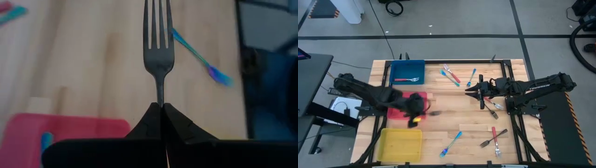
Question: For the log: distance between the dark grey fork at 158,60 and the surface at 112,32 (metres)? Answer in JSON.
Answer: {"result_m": 0.281}

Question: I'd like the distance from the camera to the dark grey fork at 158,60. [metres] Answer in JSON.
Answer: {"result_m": 0.108}

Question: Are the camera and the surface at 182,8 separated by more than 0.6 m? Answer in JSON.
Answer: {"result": false}

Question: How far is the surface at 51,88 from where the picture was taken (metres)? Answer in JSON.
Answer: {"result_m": 0.303}

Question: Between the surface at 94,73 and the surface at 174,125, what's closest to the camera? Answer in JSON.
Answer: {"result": "surface at 174,125"}

